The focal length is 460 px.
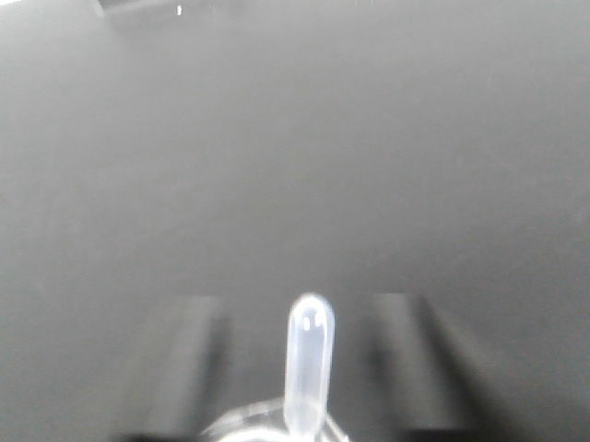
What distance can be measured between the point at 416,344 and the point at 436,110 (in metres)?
0.25

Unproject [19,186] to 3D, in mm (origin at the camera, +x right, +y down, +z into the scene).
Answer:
(-193, -14, 324)

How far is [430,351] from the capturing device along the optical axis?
0.325ft

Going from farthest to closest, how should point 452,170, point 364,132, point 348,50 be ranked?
point 348,50
point 364,132
point 452,170

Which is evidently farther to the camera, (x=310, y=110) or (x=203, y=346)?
(x=310, y=110)

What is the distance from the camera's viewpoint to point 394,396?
21.1 cm

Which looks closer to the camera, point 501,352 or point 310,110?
point 501,352

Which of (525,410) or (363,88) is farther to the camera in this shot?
(363,88)

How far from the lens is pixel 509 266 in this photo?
0.24 m

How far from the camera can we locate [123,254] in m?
0.27

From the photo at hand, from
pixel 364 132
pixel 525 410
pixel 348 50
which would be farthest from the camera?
pixel 348 50

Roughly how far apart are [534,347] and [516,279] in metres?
0.04

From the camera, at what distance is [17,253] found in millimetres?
285

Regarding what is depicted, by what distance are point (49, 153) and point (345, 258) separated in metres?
0.24

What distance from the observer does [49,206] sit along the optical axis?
1.003 feet

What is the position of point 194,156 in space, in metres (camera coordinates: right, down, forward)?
(-0.069, -0.035, 0.319)

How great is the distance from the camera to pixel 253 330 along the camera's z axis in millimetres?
237

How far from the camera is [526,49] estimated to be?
1.159ft

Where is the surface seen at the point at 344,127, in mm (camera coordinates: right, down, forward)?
(35, -56, 323)

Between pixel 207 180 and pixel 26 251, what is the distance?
0.12m

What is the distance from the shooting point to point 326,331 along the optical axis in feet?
0.75

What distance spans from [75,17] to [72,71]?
0.11m

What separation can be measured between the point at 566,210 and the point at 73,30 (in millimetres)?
463
